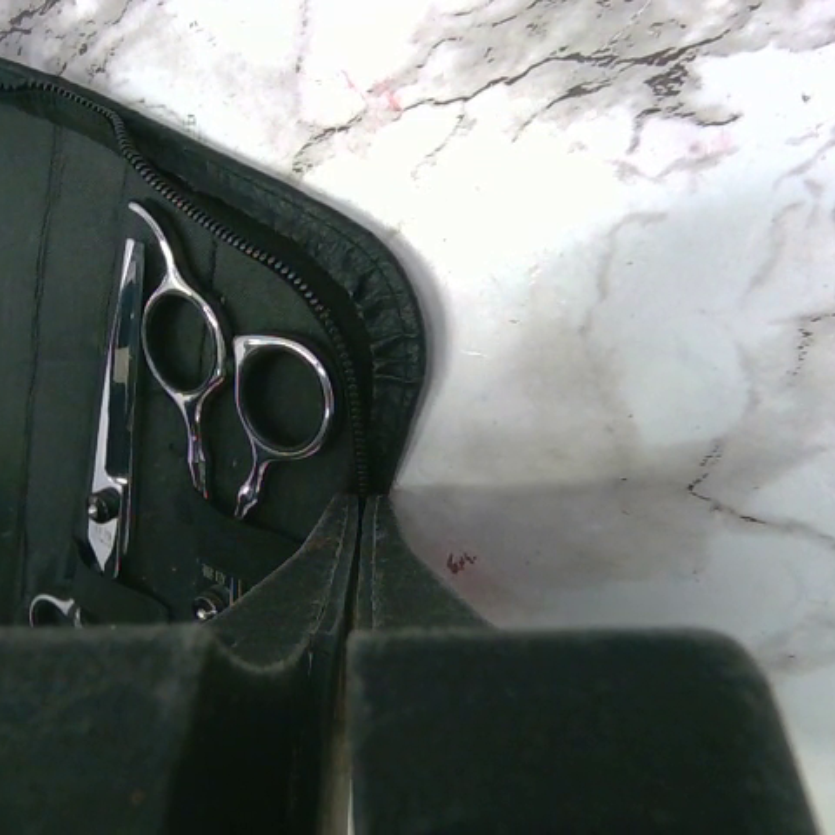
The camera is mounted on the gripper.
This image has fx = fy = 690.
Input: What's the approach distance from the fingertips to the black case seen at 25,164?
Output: ~3.0 inches.
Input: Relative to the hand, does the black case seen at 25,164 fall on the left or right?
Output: Left.
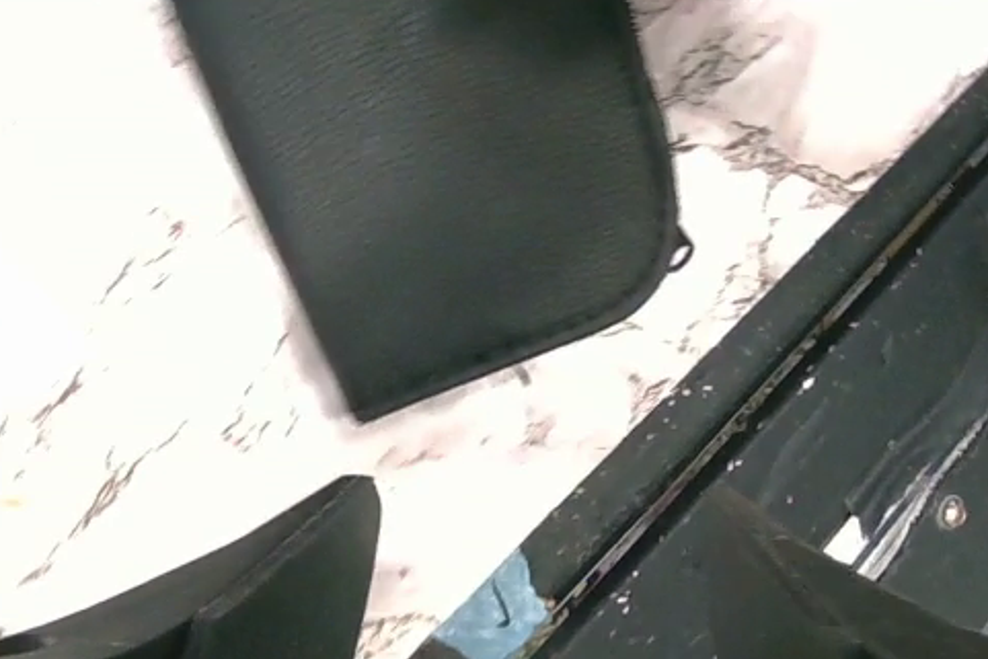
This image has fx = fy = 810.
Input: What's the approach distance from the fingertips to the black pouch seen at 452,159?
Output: ~2.8 inches.
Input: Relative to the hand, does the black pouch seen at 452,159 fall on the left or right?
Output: Left.
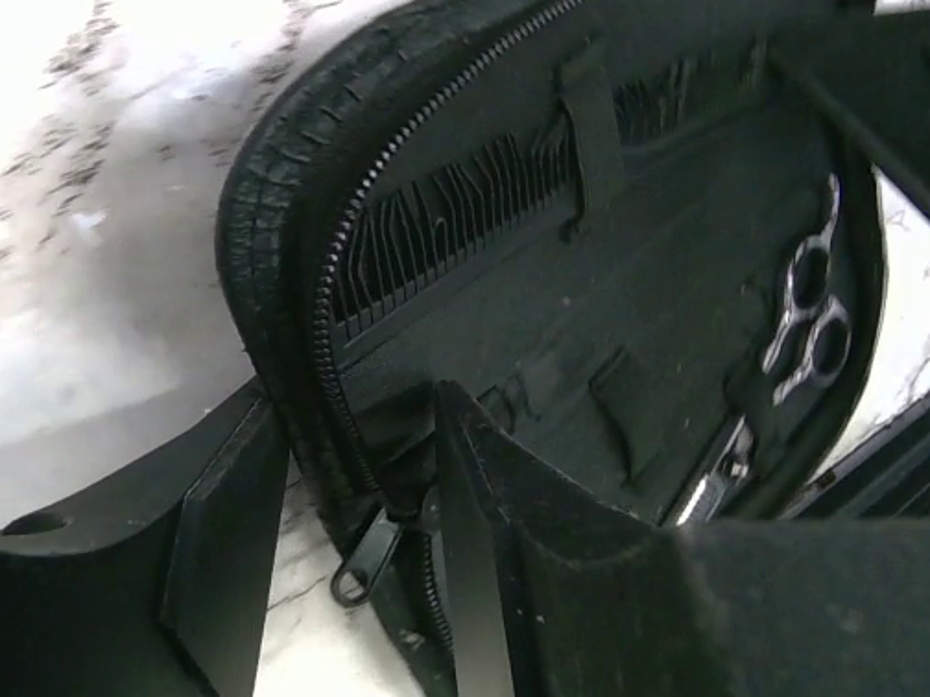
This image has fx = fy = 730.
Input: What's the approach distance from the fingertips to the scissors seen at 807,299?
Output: ~2.9 inches.
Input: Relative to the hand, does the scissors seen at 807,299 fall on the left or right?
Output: Right.
